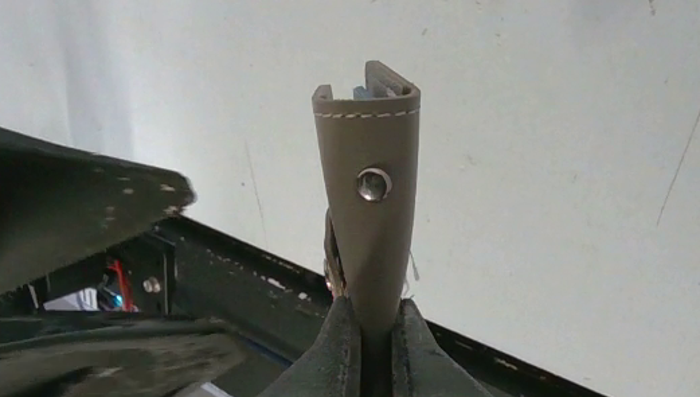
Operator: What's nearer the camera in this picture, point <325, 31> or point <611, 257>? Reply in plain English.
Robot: Of point <325, 31> and point <611, 257>, nearest the camera position is point <611, 257>.
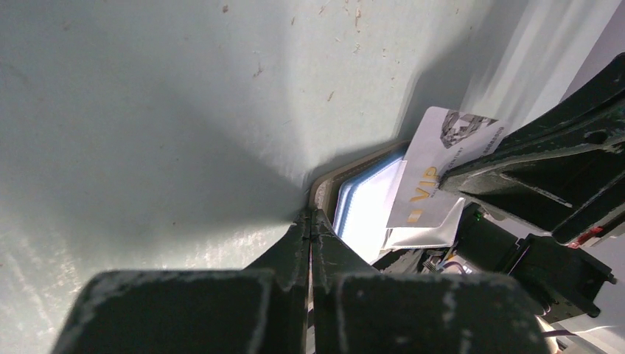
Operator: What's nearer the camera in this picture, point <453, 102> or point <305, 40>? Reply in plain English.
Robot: Of point <453, 102> and point <305, 40>, nearest the camera position is point <305, 40>.
